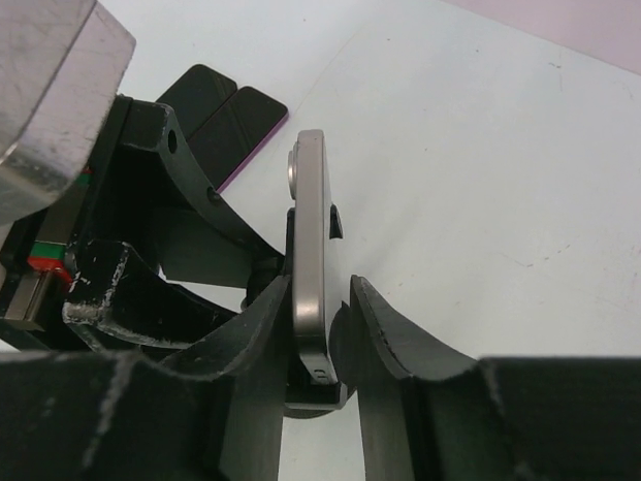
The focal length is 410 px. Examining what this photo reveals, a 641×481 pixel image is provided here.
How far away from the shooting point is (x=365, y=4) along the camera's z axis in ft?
1.776

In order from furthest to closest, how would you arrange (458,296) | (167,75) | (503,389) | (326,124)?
1. (167,75)
2. (326,124)
3. (458,296)
4. (503,389)

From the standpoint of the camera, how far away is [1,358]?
3.6 cm

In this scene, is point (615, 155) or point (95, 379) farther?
point (615, 155)

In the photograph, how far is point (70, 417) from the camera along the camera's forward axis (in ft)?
0.105

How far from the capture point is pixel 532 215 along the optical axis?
16.18 inches

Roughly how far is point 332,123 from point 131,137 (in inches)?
14.15

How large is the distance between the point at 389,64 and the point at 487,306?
314 millimetres

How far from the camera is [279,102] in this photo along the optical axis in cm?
47.2

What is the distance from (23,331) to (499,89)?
1.678 feet

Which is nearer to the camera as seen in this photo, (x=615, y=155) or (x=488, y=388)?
(x=488, y=388)

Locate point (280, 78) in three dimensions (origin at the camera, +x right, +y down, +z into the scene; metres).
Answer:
(-0.049, -0.199, 0.495)

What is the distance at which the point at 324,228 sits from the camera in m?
0.130

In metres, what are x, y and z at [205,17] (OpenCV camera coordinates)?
(-0.155, -0.303, 0.543)

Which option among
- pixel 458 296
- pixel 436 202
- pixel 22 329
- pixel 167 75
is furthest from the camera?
pixel 167 75

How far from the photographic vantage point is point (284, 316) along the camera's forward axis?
11.9cm

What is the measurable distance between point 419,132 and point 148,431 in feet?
1.509

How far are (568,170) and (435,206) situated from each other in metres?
0.155

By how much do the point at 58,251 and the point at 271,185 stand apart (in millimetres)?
328

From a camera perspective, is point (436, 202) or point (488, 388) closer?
point (488, 388)

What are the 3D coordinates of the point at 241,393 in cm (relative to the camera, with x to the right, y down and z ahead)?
(-1.2, 2.3, 6.1)

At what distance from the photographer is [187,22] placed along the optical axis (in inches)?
21.27

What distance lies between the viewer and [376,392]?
77 mm
